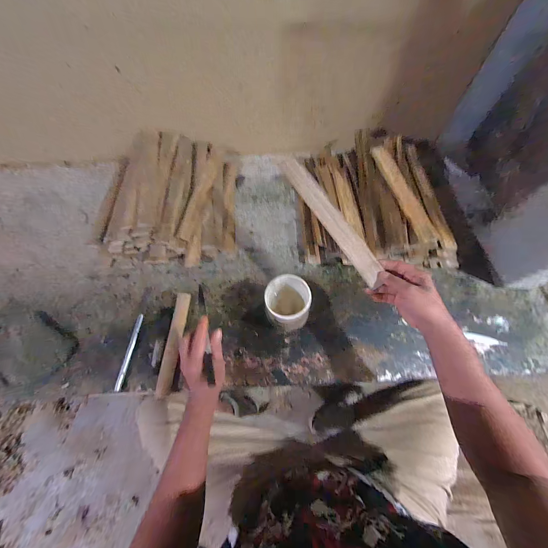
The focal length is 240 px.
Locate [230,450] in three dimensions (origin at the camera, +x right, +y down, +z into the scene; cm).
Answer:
(-9.1, 36.8, 49.5)

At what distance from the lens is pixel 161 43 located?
62.6 centimetres

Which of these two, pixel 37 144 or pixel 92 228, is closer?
pixel 92 228

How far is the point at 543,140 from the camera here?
596 millimetres

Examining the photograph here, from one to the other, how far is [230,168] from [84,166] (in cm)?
53.6

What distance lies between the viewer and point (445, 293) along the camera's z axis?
2.003ft

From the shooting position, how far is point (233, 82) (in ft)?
2.249

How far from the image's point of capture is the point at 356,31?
0.630m

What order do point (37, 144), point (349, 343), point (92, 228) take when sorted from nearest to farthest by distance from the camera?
point (349, 343) → point (92, 228) → point (37, 144)

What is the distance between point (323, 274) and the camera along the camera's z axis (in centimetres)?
64.3

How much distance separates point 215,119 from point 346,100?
40.9 centimetres

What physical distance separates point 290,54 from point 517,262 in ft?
2.509

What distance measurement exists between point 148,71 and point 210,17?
21.9 cm

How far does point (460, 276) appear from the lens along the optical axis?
62.7 centimetres

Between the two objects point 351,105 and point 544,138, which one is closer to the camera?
point 544,138

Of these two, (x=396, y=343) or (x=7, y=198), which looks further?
(x=7, y=198)

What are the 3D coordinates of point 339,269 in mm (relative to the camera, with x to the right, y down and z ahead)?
(175, -12, 647)

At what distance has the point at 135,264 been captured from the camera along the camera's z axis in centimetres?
65.4

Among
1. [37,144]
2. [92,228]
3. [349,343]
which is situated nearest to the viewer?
[349,343]

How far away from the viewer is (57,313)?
1.914ft

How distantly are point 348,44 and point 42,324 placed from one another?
1.058m

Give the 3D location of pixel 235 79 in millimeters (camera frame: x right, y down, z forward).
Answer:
(-109, -544, 679)

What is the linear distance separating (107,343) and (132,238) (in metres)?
0.262
